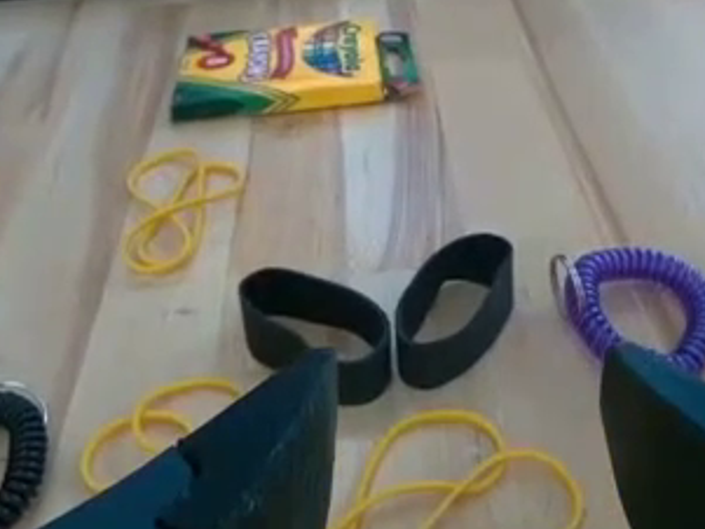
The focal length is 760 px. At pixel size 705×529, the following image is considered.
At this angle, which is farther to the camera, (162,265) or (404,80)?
(404,80)

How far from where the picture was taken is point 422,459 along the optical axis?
212mm

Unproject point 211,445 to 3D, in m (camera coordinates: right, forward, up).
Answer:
(-0.013, 0.075, -0.018)

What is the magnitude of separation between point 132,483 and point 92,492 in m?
0.163

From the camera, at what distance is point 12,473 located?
0.215 m

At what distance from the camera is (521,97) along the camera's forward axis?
34.8cm

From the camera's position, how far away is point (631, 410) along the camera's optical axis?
93mm

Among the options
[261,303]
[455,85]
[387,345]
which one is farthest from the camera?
[455,85]

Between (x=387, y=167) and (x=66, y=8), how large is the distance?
26.7 cm

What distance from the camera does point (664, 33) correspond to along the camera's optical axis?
37.9 cm

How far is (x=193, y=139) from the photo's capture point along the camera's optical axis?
34.7cm

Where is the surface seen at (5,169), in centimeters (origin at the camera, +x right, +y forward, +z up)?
(-15.0, 34.4, 4.1)

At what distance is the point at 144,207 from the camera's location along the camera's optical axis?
31.3cm

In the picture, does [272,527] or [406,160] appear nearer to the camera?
[272,527]

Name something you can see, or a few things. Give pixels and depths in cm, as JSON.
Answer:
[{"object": "purple coil", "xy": [640, 300], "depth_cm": 24.5}]

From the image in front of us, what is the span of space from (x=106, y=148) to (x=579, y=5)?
0.258 metres

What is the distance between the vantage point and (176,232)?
0.980 feet

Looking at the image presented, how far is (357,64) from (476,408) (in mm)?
199
